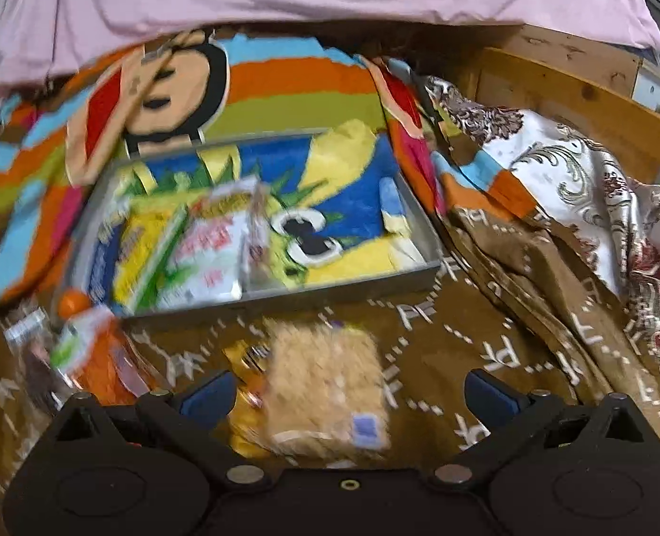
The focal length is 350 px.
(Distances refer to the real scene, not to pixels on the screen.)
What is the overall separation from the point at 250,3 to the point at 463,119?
1.410 feet

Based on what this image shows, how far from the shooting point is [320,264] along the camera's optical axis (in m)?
0.317

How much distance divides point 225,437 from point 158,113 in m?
0.455

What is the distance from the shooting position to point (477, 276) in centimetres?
29.9

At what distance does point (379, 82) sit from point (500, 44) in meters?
0.271

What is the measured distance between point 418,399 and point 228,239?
0.194 metres

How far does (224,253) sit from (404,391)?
17.3 centimetres

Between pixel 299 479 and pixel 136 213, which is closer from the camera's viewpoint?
pixel 299 479

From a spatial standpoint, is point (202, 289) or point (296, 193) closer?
point (202, 289)

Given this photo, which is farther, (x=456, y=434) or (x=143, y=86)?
(x=143, y=86)

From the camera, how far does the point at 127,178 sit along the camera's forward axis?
40.1 centimetres

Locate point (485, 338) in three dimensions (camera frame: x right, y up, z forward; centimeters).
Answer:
(11.6, -5.2, 24.4)

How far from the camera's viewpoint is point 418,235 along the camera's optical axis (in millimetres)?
322

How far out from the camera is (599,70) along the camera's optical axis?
33.9 centimetres

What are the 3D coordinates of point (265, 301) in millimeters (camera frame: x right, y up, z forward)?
(-48, -24, 262)

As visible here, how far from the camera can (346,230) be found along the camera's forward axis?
1.143 feet

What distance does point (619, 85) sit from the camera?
31.3 centimetres

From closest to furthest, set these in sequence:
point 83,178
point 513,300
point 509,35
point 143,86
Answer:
1. point 513,300
2. point 83,178
3. point 143,86
4. point 509,35

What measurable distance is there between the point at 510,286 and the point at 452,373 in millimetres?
101

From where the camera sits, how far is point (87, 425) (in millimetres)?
68

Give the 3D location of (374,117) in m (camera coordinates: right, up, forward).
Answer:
(0.062, 0.219, 0.481)

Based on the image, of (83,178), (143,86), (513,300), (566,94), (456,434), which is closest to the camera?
(456,434)

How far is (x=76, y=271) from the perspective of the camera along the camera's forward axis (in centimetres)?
28.8
